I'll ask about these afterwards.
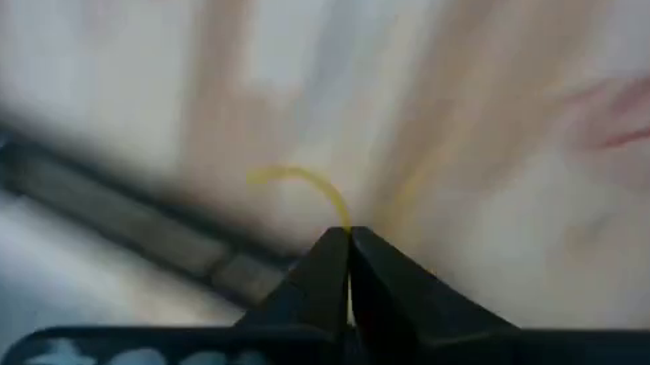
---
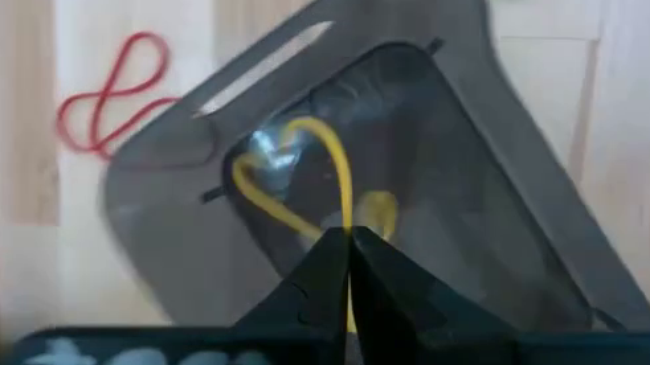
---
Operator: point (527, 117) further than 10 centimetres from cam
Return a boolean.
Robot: true
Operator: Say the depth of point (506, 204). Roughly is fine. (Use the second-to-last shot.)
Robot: roughly 25 centimetres
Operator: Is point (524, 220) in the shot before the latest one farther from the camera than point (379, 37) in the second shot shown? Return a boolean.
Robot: true
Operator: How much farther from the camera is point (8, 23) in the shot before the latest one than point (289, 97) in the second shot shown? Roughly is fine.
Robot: 9 centimetres
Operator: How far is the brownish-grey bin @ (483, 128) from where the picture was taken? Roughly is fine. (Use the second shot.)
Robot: roughly 20 centimetres
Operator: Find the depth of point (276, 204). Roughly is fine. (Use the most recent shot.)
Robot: roughly 22 centimetres
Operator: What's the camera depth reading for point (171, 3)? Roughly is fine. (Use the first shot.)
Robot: roughly 26 centimetres
